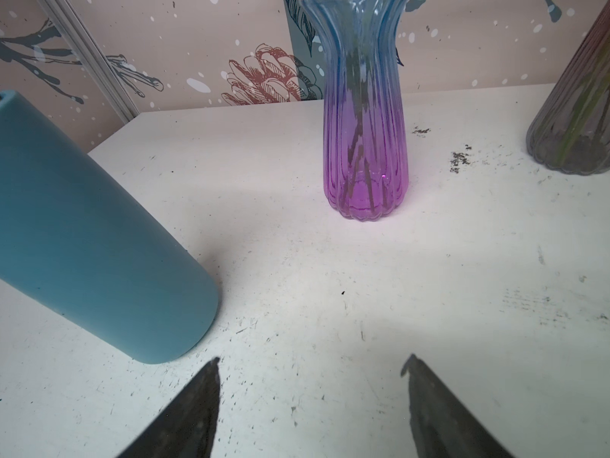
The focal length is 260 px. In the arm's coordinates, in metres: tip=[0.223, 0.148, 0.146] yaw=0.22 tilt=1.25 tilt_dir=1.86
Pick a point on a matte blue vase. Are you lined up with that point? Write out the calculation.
Matte blue vase: pixel (47, 223)
Going straight down, the gripper lands at: (350, 433)
Error right in the image ≈ -0.147 m
Error up in the image ≈ 0.074 m
Image right, in the arm's axes = (cos(yaw), sin(yaw)) = (cos(0.22), sin(0.22)) = (0.976, 0.218)
Image up, in the arm's axes = (-sin(yaw), cos(yaw)) = (-0.218, 0.976)
Move = error right × image right + error up × image up = -0.147 × (0.976, 0.218) + 0.074 × (-0.218, 0.976) = (-0.160, 0.040) m
Target = tip + move = (0.223, 0.148) + (-0.160, 0.040) = (0.063, 0.188) m
Length of the move = √((-0.160)² + 0.040²) = 0.165 m
Lined up (within 0.02 m)? 0.165 ≥ 0.02, so no
